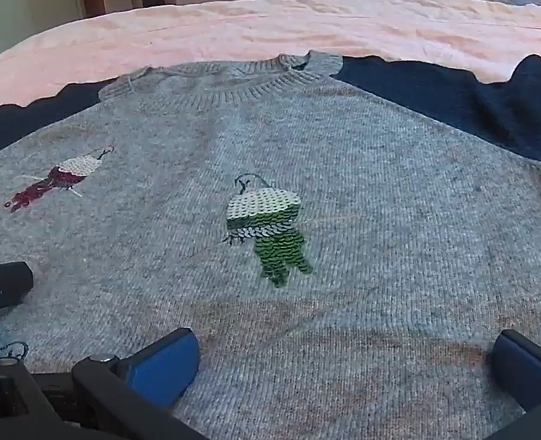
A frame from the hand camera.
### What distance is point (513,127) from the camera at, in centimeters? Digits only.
23

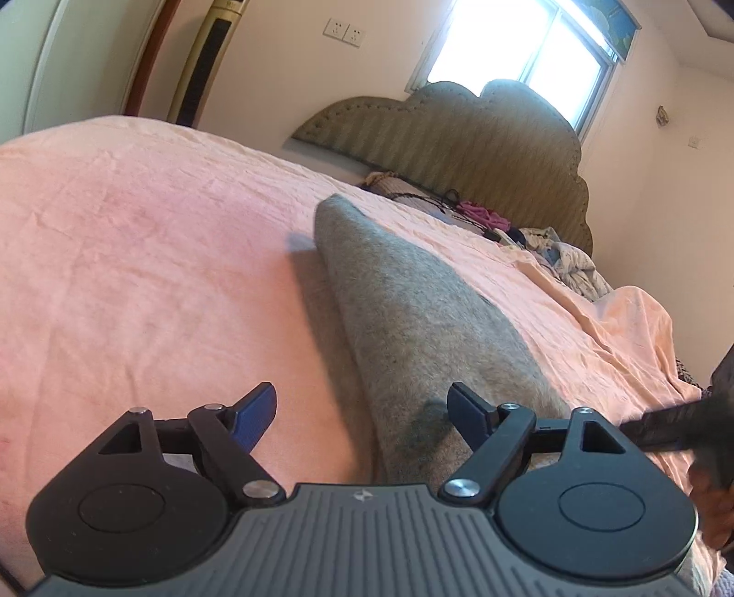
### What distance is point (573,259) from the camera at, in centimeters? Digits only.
125

